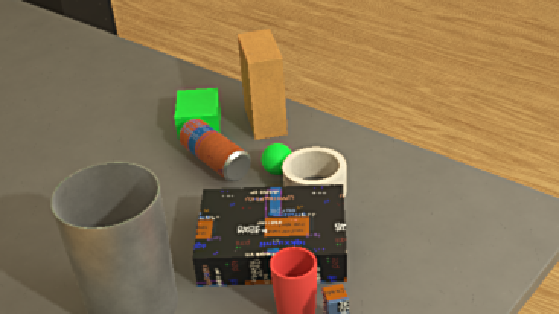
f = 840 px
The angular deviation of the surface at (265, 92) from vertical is 0°.
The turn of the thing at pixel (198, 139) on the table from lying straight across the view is 52°.
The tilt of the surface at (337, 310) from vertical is 1°.
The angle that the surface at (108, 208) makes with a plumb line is 1°.
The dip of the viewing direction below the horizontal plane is 35°.
